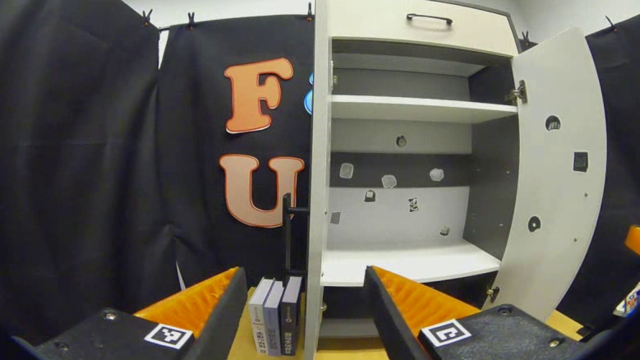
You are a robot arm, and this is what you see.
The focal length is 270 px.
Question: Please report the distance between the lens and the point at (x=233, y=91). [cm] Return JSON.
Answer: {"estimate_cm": 90}

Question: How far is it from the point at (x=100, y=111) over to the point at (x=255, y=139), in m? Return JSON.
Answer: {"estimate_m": 0.57}

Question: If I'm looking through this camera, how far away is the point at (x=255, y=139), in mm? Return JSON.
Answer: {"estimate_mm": 930}

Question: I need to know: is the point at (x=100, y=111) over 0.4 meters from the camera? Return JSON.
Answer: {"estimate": true}

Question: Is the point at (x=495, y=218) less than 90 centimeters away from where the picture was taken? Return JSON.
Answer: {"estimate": true}

